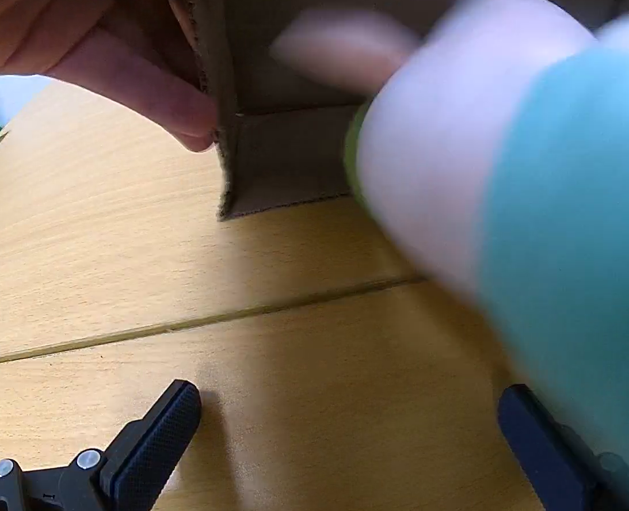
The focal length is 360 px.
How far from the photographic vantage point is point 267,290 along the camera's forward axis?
13.3 centimetres

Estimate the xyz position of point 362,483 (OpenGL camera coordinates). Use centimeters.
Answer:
(1.3, -6.7, -8.8)

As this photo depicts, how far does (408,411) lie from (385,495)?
0.093 ft

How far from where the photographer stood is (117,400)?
10.9 centimetres

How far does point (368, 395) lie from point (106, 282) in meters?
0.121

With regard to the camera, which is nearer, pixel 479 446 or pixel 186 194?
pixel 479 446

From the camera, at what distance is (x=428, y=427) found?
3.82 inches

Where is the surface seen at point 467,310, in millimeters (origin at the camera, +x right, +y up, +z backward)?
(57, -20, -122)

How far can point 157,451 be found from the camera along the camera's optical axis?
0.254ft

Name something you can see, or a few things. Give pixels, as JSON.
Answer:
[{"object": "blurred pink-and-teal plush toy", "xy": [605, 227]}]

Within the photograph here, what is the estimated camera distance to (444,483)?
3.35 inches

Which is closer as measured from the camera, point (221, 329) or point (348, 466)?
point (348, 466)

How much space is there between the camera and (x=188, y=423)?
0.315 feet

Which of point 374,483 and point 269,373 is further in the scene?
point 269,373

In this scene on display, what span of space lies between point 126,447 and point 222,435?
0.121 feet

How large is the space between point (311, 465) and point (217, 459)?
0.100ft

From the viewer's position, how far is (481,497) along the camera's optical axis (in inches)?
3.18

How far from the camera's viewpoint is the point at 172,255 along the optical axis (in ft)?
0.483
